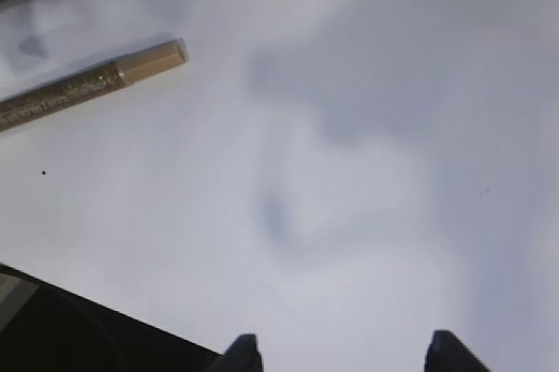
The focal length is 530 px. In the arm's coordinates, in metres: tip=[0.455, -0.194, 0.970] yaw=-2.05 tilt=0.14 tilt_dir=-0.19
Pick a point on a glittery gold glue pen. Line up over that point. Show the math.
Glittery gold glue pen: pixel (111, 75)
Spot straight below the gripper: (347, 191)
Offset right in the image ≈ -0.120 m
Offset up in the image ≈ 0.060 m
Image right, in the arm's axes = (cos(yaw), sin(yaw)) = (cos(-2.05), sin(-2.05)) = (-0.461, -0.887)
Image up, in the arm's axes = (-sin(yaw), cos(yaw)) = (0.887, -0.461)
Move = offset right * image right + offset up * image up = -0.120 * (-0.461, -0.887) + 0.060 * (0.887, -0.461) = (0.109, 0.079) m
New position = tip + move = (0.455, -0.194) + (0.109, 0.079) = (0.564, -0.115) m
Length of the move = sqrt(0.109^2 + 0.079^2) = 0.135 m
Lined up before moving (within 0.02 m)? 0.135 >= 0.02, so no
